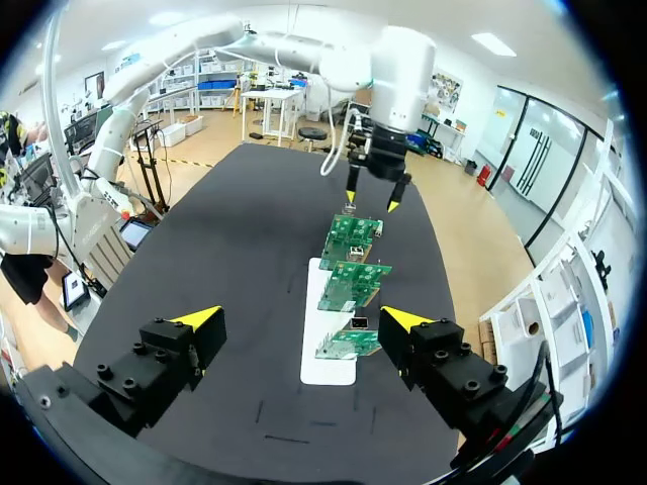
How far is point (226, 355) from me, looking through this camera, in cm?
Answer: 25.7 cm, roughly.
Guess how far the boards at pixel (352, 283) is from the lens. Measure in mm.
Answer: About 251 mm.
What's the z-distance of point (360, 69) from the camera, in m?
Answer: Roughly 0.274 m from the viewpoint.
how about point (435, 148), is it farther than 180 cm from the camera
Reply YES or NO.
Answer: YES
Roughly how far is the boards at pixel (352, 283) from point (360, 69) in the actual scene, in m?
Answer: Around 0.343 m.
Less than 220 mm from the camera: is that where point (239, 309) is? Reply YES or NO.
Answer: NO
